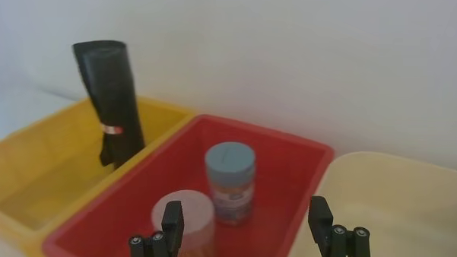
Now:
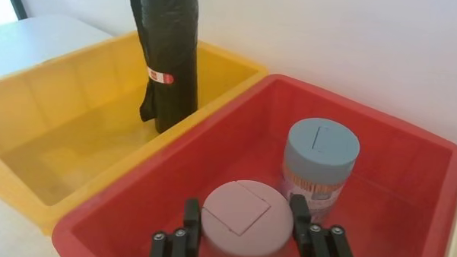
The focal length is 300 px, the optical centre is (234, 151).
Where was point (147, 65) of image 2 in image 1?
[101, 122]
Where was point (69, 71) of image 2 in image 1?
[37, 135]
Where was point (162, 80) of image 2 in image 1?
[113, 131]
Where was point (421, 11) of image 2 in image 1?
[287, 59]
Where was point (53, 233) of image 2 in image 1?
[41, 247]
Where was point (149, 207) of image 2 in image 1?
[112, 225]
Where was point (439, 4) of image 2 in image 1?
[296, 54]
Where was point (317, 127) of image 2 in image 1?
[225, 148]
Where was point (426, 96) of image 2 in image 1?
[309, 115]
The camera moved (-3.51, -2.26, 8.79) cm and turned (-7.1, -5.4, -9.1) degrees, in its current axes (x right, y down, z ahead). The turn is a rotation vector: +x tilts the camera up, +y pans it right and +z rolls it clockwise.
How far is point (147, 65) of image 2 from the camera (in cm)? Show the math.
In image 1: (101, 122)
Lens distortion: small
Without the rotation = (101, 122) rotated by (7.1, 5.4, 9.1) degrees = (140, 67)
Disparity in x = 140 - 147 = -7 px, too small to triangulate
Depth by eye ≈ 26.6 cm
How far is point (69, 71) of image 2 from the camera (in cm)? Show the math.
In image 1: (37, 135)
Lens distortion: small
Without the rotation = (37, 135) rotated by (7.1, 5.4, 9.1) degrees = (79, 71)
Disparity in x = 79 - 69 = 10 px
Pixels from centre = 79 - 234 = -155 px
Depth = (focal length × move right - pixels from centre × move ahead) / disparity = (300 × (-3.51) - (-155) × 8.79) / 10 = (-1053 - (-1362.45)) / 10 = 309.45 / 10 = 30.9 cm
